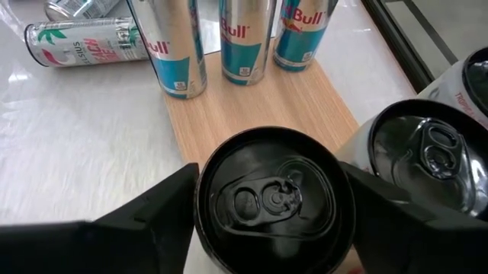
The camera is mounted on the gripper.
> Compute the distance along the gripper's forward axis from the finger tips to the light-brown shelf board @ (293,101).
19.1 cm.
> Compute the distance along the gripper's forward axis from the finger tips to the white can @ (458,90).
2.4 cm.
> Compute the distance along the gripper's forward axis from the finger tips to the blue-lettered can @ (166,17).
11.2 cm.
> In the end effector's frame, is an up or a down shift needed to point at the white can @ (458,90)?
Up.
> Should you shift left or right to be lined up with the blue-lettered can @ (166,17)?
Left.
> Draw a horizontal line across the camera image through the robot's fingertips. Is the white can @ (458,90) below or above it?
Above.
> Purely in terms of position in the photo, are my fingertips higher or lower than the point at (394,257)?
Higher.
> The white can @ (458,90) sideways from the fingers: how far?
9.4 cm to the right.
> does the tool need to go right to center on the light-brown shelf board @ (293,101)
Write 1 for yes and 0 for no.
1
